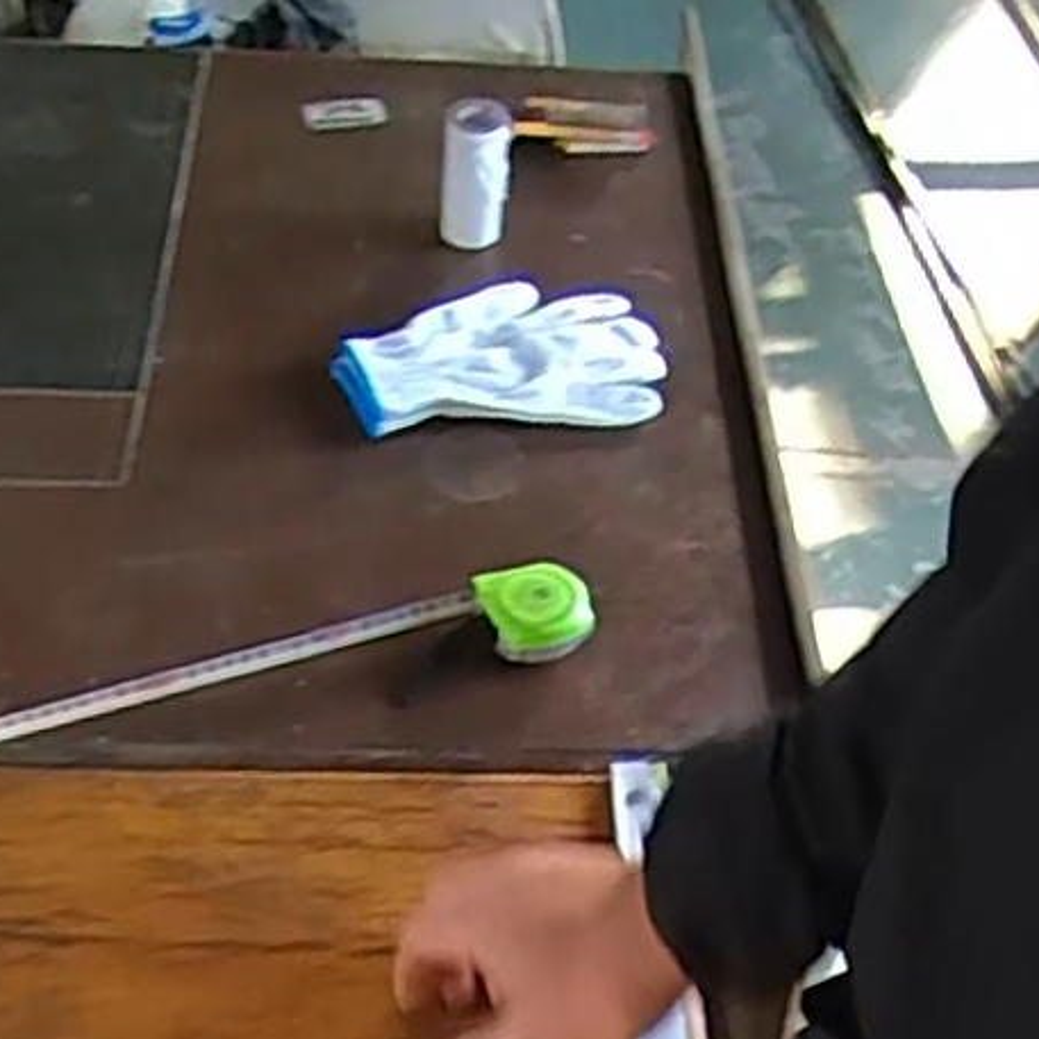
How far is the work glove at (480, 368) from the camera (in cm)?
94.0
